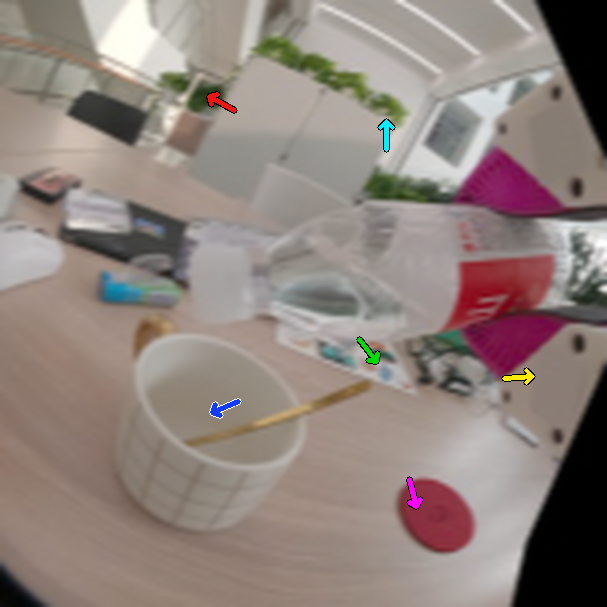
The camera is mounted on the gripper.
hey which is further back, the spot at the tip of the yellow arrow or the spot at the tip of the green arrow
the spot at the tip of the green arrow
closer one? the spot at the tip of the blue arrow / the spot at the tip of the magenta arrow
the spot at the tip of the blue arrow
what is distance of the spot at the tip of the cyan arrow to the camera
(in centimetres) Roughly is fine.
roughly 254 centimetres
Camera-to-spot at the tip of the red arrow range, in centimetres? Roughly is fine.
roughly 257 centimetres
